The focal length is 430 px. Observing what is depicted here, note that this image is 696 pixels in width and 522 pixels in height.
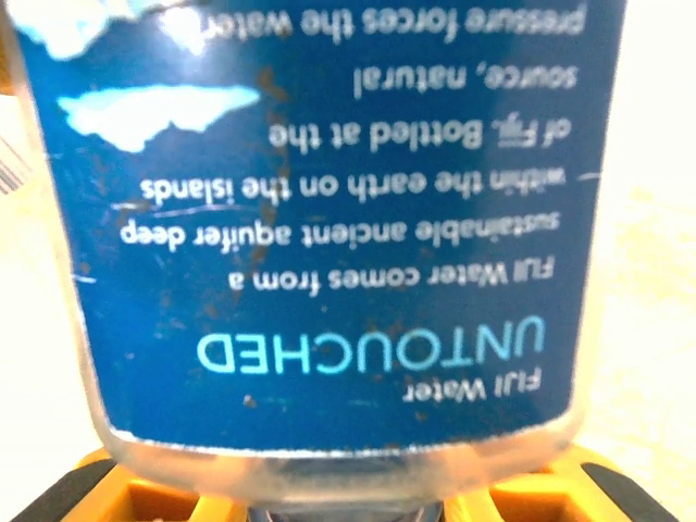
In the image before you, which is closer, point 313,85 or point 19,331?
point 313,85

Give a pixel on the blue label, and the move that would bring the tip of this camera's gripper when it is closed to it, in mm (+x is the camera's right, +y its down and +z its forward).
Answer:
(326, 218), offset (-3, -38, -46)

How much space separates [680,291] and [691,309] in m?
0.02

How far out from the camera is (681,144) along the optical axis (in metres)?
0.49

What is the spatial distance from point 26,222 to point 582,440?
616 mm

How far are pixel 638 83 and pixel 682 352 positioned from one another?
316 mm

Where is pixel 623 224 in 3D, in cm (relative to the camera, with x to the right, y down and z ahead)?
(28.3, -3.4, 43.1)

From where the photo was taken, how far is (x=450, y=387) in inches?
2.06

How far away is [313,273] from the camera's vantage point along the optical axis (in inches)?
1.93

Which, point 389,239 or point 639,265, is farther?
point 639,265

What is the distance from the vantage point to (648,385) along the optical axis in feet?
1.11

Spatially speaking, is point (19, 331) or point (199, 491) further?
point (19, 331)

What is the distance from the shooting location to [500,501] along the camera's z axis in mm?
57

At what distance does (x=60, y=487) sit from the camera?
0.185ft

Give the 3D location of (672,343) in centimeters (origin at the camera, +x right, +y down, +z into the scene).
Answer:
(27.5, 7.1, 35.6)

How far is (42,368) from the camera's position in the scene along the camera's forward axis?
0.39m

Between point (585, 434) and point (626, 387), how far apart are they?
0.06 m

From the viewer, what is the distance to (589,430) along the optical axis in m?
0.32
